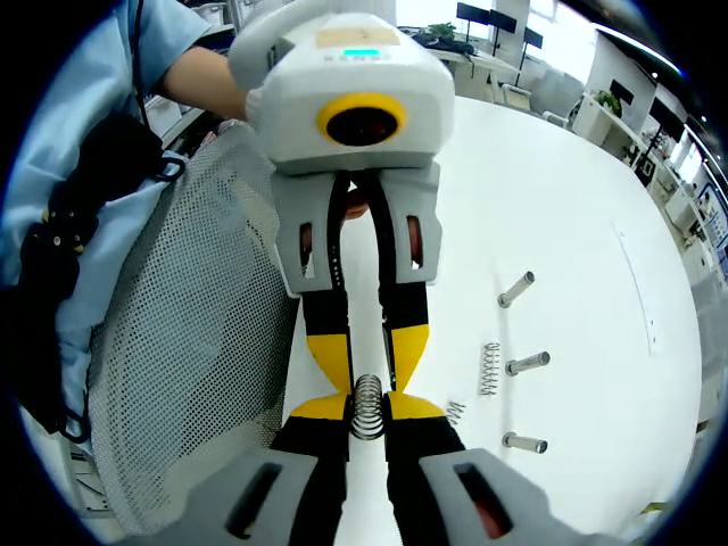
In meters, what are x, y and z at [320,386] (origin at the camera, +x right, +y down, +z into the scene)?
(-0.046, 0.099, 0.211)

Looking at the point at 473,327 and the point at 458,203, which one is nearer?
the point at 473,327

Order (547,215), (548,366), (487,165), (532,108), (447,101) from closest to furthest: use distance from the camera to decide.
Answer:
(447,101) < (548,366) < (547,215) < (487,165) < (532,108)

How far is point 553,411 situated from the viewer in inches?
7.01

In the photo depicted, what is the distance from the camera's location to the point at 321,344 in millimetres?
120

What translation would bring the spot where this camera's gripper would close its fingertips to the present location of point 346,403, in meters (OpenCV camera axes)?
(-0.014, -0.009, -0.030)

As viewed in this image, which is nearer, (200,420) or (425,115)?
(425,115)

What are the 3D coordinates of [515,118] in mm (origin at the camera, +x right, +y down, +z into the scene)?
(425, -471, 475)

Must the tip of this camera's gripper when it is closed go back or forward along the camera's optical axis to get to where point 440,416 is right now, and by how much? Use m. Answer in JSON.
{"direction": "back", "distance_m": 0.046}

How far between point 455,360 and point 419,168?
181mm

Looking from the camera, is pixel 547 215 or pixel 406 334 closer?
pixel 406 334

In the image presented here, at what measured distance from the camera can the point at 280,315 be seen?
0.274 meters

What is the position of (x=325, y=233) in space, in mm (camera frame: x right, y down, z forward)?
(-21, -24, 115)

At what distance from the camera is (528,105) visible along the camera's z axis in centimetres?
134.8

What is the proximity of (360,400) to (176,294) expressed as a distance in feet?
0.591

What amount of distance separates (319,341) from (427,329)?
0.188 feet

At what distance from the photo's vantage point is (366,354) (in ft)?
0.735

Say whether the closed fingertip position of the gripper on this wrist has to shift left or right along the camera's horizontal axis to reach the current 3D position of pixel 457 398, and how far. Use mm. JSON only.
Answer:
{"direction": "right", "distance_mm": 81}

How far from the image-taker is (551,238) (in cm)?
28.0

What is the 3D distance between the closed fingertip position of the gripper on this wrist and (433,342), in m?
0.117

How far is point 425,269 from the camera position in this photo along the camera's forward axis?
120 millimetres

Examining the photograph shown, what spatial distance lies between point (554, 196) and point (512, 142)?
6.88 inches

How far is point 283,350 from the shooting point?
263 millimetres

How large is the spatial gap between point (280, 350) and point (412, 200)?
0.742ft

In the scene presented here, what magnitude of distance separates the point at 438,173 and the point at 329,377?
12.4 centimetres

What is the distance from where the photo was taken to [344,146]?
0.264 ft

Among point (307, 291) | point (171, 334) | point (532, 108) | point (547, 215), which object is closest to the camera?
point (307, 291)
